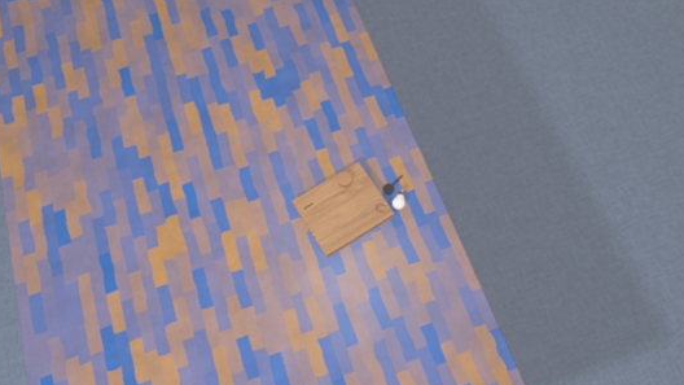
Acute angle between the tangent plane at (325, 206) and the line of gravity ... 90 degrees
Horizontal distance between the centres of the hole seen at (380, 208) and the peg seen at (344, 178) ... 10.0 cm
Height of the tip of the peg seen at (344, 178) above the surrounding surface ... 1.4 cm
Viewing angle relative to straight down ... 20 degrees
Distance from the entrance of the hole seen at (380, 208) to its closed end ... 0.9 cm
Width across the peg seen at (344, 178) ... 3.2 cm
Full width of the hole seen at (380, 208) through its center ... 2.1 cm
